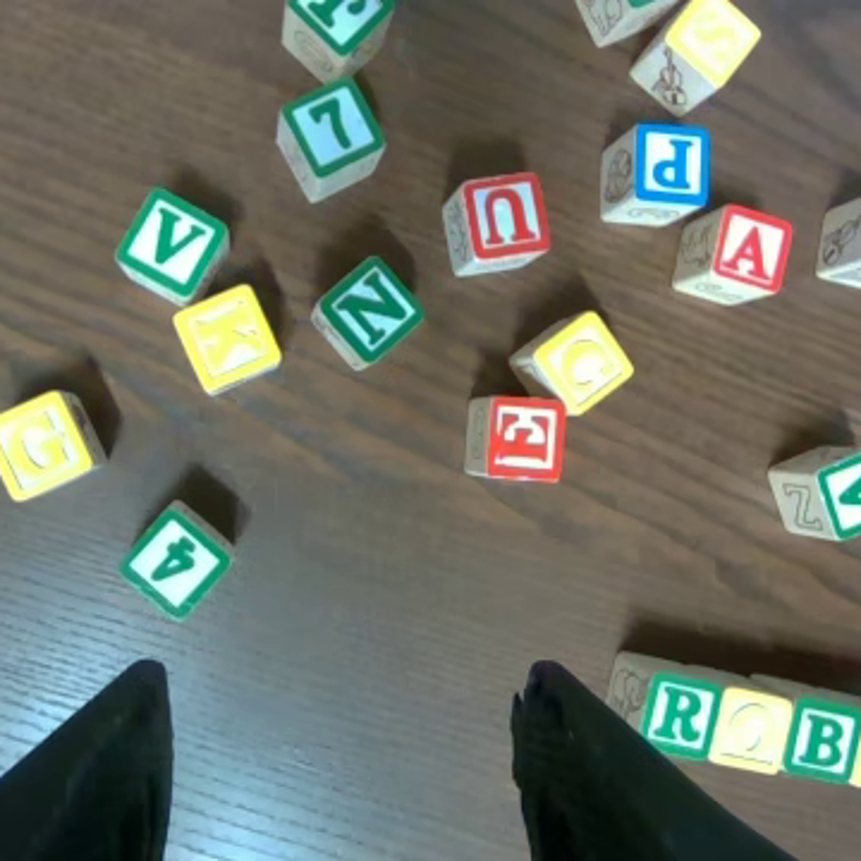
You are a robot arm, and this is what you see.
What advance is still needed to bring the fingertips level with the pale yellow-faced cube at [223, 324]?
19.3 centimetres
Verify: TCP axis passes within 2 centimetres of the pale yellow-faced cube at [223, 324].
No
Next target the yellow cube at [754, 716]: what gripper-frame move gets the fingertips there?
Right by 16.1 centimetres, then down by 15.8 centimetres, then forward by 14.9 centimetres
